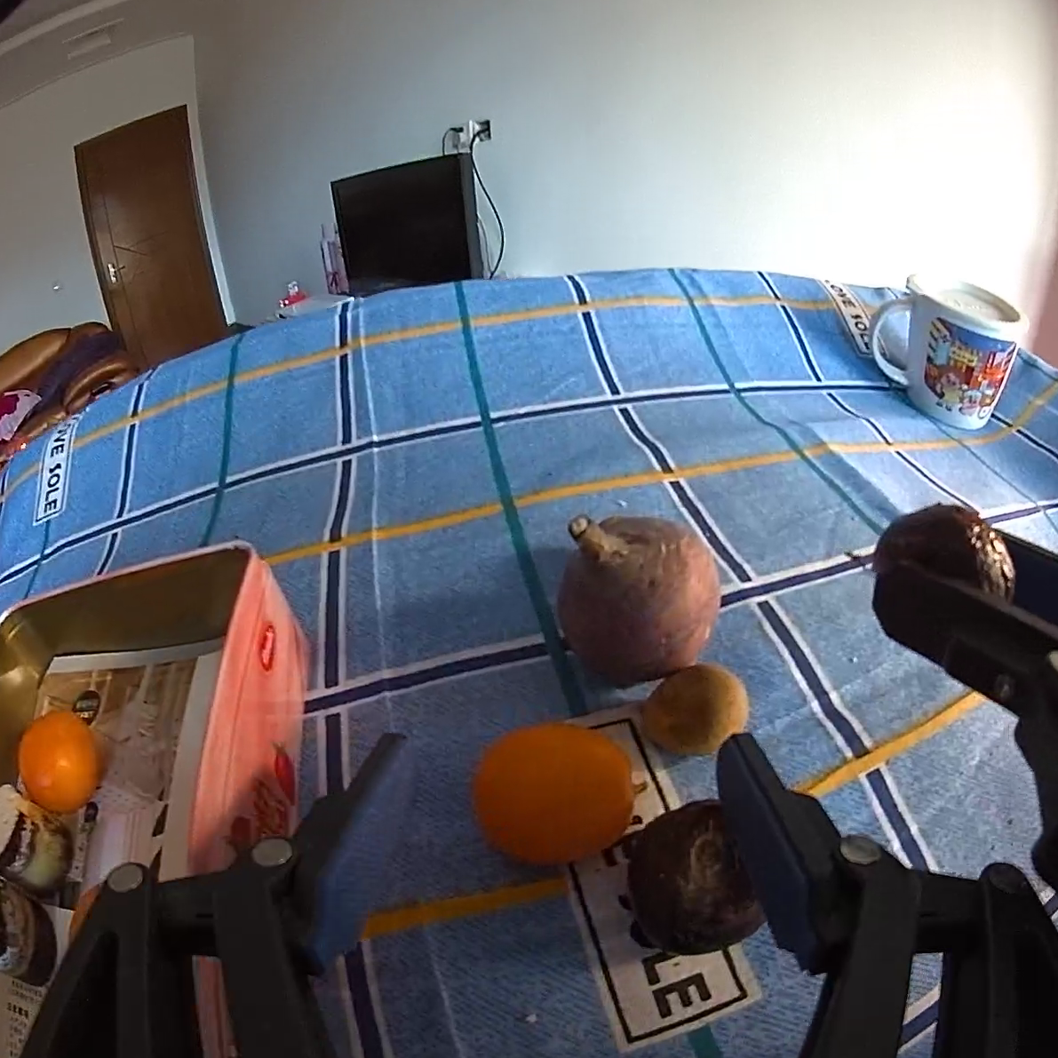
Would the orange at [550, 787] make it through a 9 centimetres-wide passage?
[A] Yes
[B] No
A
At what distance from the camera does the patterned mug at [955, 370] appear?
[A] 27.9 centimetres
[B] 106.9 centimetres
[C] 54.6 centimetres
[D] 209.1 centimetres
A
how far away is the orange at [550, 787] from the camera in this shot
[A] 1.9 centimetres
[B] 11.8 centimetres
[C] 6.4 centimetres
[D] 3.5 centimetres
B
